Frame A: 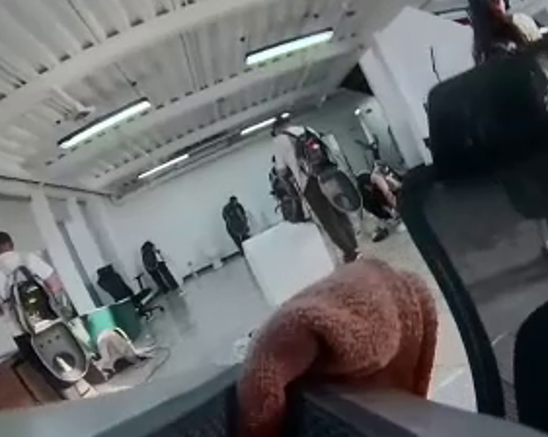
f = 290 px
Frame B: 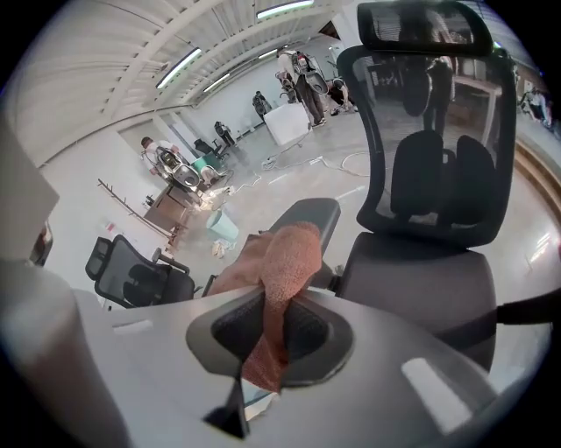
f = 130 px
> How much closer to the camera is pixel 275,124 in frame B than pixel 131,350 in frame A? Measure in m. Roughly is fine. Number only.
0.7
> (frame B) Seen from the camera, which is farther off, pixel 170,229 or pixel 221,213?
pixel 170,229
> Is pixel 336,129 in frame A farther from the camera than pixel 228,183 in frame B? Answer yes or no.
yes
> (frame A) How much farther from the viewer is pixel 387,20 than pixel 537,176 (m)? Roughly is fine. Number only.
3.3
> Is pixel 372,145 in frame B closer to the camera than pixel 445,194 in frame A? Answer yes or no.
yes
